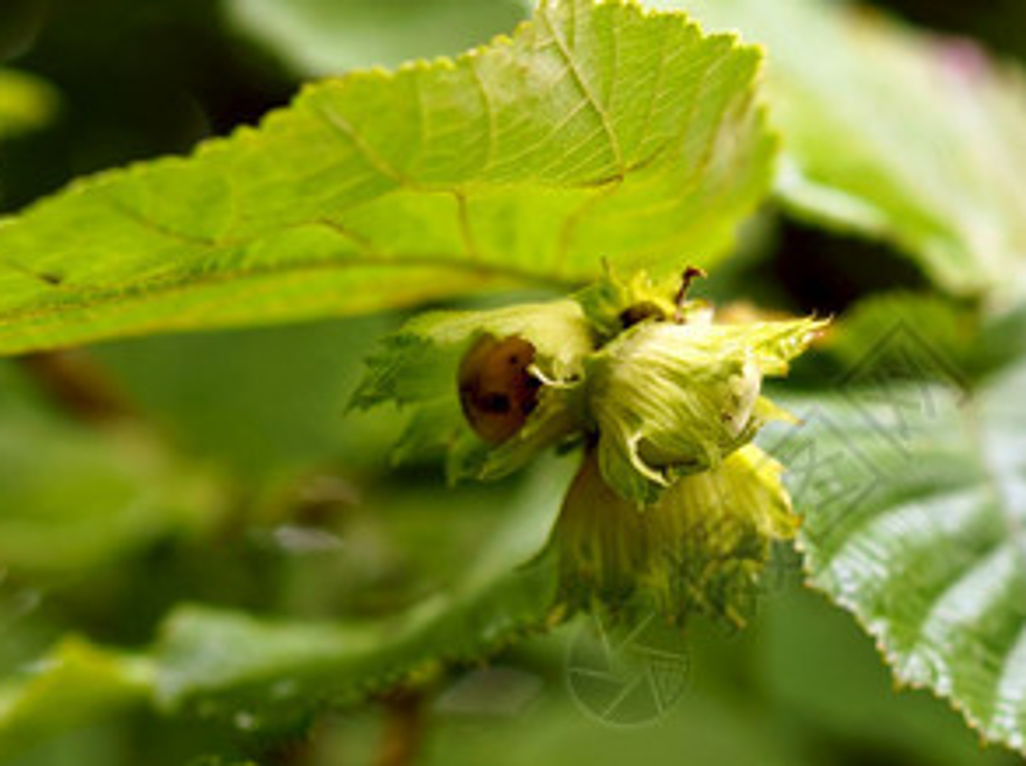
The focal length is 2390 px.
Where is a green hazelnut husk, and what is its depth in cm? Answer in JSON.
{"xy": [674, 543], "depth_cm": 27.1}
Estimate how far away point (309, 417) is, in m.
0.468
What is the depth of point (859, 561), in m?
0.296
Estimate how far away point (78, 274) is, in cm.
25.9
